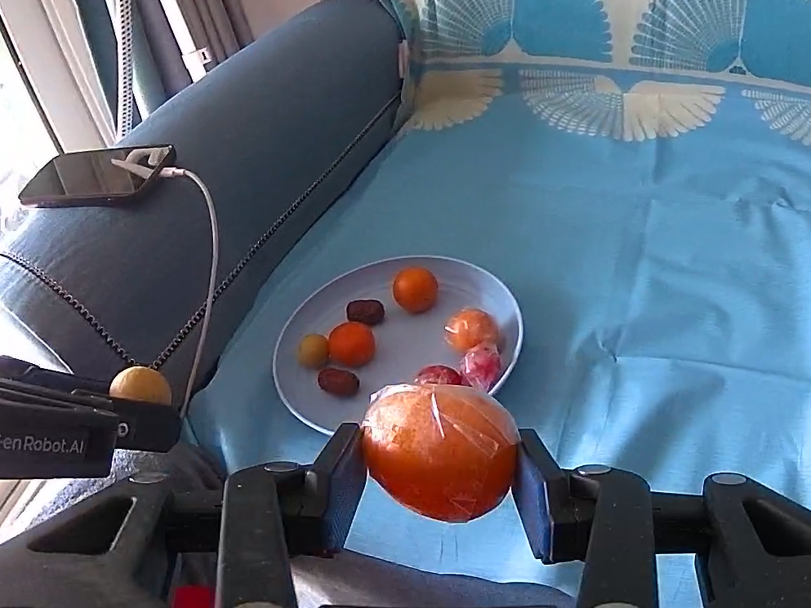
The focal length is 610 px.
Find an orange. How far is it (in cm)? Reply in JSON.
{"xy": [437, 445], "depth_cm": 12.7}
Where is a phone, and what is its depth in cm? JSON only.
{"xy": [74, 179], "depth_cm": 49.2}
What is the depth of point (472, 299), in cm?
52.0
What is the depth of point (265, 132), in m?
0.60
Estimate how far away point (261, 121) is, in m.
0.60
